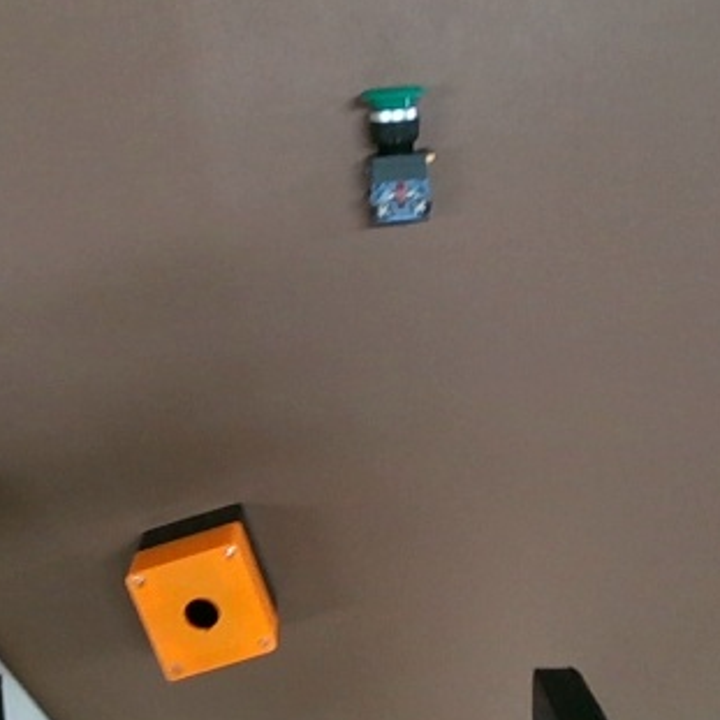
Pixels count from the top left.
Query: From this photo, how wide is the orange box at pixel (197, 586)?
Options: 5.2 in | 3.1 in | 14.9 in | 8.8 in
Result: 3.1 in
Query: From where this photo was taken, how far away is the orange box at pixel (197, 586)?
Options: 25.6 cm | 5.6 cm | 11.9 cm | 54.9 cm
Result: 54.9 cm
